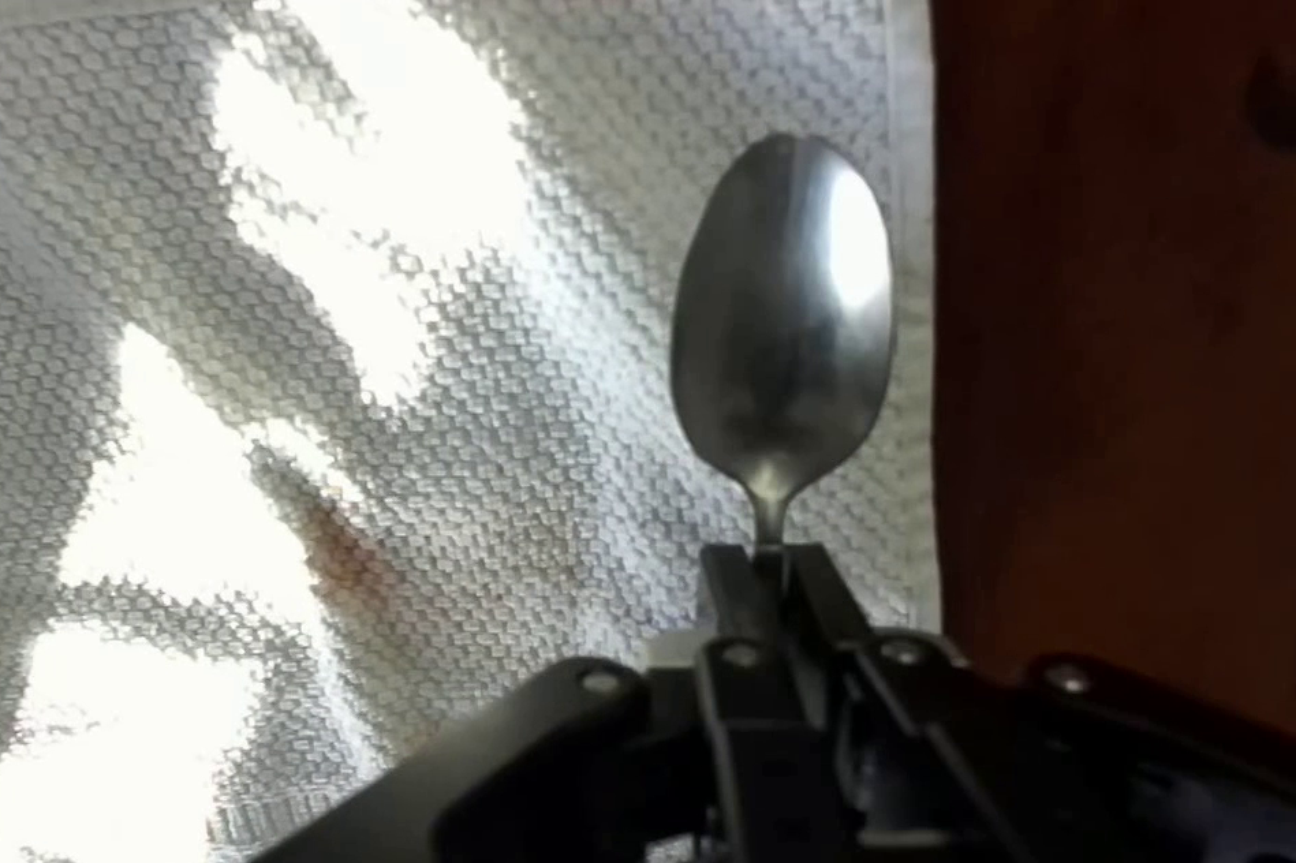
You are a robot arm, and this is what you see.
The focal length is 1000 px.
[INFO] the silver spoon longest visible dimension: 64 millimeters
[INFO] estimated width of the silver spoon: 34 millimeters
[INFO] more distant of the silver spoon / the white textured paper towel at [194, 275]: the white textured paper towel
